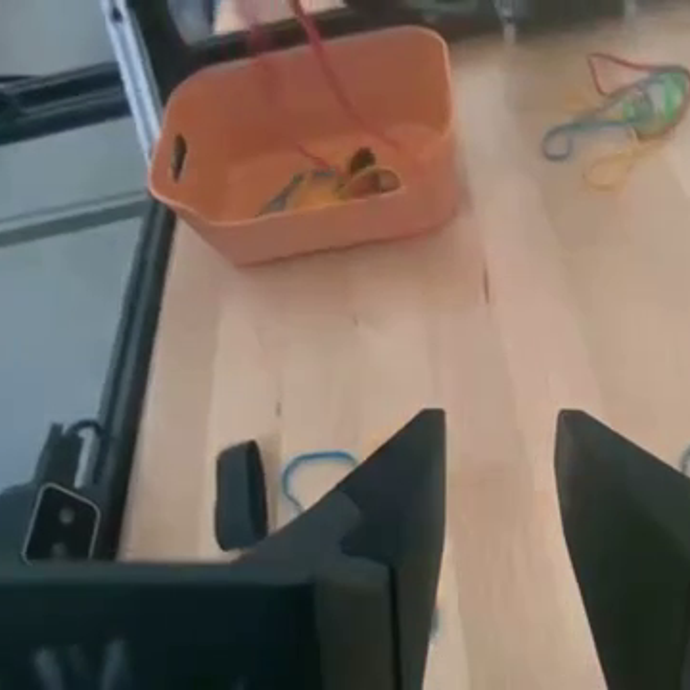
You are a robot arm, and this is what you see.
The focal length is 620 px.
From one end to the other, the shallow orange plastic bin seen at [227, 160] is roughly 0.22 meters.
